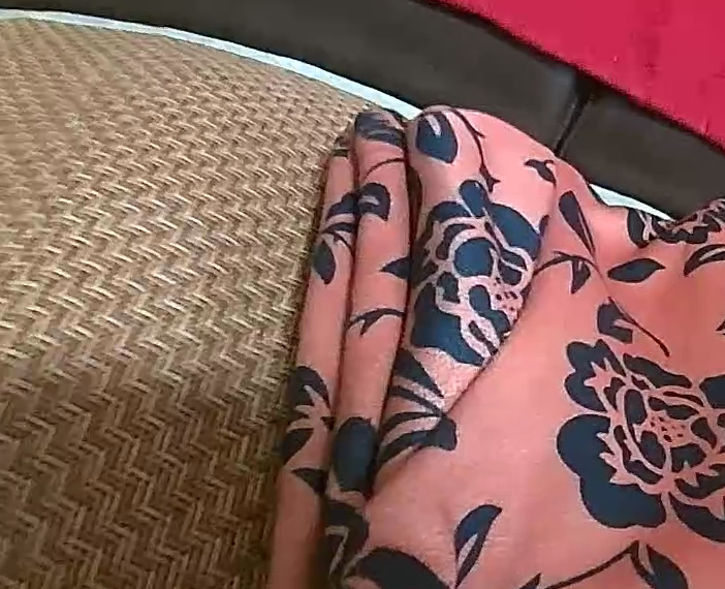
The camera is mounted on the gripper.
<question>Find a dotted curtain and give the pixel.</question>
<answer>I can't answer that: there isn't a dotted curtain in the photo.</answer>
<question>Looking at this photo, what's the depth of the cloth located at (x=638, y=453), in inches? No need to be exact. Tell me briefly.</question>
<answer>About 6 inches.</answer>
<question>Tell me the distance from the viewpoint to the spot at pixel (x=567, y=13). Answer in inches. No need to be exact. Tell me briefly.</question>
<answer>The spot at pixel (x=567, y=13) sits about 14 inches away.</answer>
